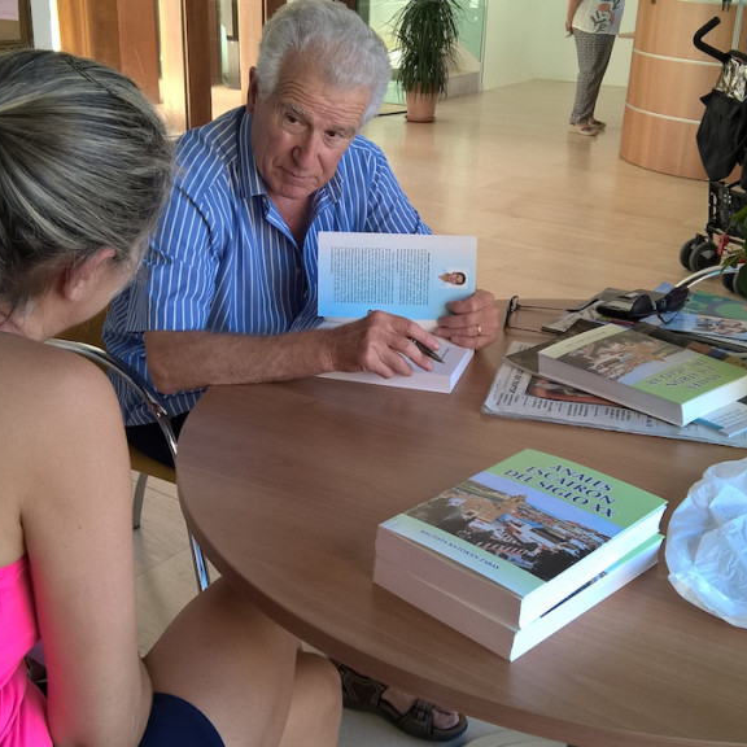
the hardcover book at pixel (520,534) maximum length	0.27 m
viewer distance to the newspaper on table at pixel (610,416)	1.76 m
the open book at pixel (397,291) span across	0.25 m
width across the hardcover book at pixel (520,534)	0.15 m
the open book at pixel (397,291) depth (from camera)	1.97 m
